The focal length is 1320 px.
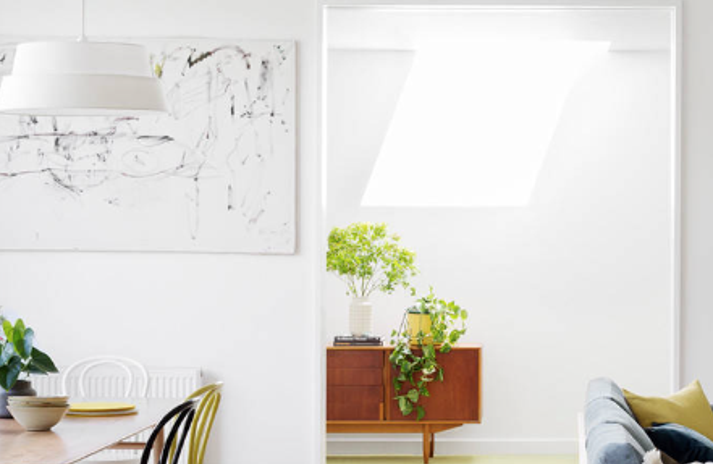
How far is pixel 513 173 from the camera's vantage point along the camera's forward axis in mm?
8538

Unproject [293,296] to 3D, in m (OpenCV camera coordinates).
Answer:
(-0.29, 0.30, 6.23)

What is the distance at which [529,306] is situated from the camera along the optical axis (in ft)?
27.7

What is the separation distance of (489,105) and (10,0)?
3257 mm

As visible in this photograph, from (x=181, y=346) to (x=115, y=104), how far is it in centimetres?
223

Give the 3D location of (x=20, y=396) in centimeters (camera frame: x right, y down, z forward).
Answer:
(-109, 54, 442)

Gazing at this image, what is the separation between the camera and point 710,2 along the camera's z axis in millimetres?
6037

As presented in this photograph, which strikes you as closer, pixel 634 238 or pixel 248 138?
pixel 248 138

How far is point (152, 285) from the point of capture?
20.6ft

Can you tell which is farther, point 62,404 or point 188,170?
point 188,170

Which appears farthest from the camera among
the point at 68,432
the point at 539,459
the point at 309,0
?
the point at 539,459

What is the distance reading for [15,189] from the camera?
6316 millimetres

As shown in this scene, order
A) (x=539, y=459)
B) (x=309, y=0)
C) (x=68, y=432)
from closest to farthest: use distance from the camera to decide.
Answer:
1. (x=68, y=432)
2. (x=309, y=0)
3. (x=539, y=459)

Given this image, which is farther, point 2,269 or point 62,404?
point 2,269

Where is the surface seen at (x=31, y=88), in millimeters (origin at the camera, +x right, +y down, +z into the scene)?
(-994, -440, 4216)

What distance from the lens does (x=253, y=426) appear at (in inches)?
246

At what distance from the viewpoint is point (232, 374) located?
624 centimetres

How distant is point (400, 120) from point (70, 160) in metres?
2.82

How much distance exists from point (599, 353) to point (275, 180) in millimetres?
3071

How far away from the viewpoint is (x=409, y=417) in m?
7.99

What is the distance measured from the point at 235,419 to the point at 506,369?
8.75 ft

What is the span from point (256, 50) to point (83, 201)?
1061 mm

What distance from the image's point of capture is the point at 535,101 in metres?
8.44
